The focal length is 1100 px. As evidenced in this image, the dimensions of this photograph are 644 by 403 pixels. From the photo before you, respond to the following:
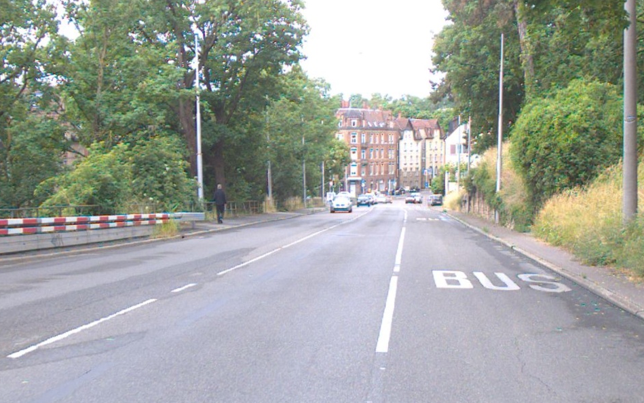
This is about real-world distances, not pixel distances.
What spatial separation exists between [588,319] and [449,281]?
5346 mm

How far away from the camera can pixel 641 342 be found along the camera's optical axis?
1189 centimetres

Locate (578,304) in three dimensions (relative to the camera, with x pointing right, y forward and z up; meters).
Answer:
(3.73, 16.08, -1.41)

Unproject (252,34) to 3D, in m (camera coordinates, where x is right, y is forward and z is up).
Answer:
(-3.93, 61.28, 8.95)

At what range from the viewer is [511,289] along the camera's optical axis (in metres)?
18.1

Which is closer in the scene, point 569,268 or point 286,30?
point 569,268

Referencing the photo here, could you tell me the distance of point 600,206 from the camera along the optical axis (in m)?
31.2

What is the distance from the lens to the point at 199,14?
199 ft

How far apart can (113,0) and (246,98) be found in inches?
701

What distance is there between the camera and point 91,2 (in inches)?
2089

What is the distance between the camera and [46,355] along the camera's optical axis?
989 centimetres

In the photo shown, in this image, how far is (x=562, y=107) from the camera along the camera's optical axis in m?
40.6

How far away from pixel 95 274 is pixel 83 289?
118 inches

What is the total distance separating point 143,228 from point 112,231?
388cm

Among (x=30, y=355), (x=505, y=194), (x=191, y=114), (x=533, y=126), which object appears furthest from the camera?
(x=191, y=114)

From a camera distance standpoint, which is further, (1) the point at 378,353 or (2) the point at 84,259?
(2) the point at 84,259

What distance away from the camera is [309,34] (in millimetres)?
62691

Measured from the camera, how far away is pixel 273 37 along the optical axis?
65.2 metres

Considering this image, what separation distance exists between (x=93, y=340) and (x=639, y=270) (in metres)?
10.9

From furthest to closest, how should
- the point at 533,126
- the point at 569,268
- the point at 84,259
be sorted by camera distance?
the point at 533,126 → the point at 84,259 → the point at 569,268

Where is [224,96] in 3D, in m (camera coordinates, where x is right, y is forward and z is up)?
(-5.76, 64.26, 5.91)

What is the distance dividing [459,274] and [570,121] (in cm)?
2055

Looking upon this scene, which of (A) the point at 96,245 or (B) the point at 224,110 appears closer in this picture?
(A) the point at 96,245
